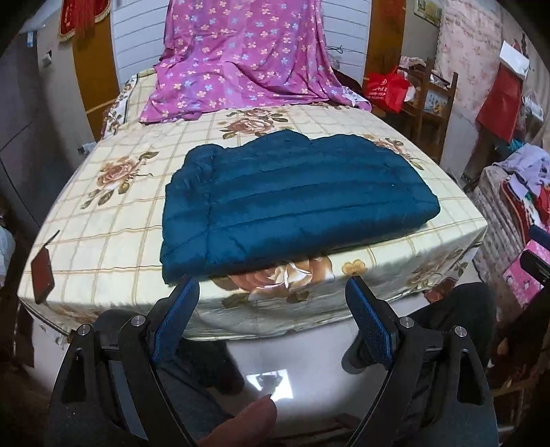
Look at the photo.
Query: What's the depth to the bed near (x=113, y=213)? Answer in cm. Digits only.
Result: 42.3
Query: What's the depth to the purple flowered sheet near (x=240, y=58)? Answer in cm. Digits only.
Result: 93.7
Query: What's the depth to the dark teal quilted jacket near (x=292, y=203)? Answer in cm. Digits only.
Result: 33.1
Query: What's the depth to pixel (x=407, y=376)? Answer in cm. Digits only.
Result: 4.5
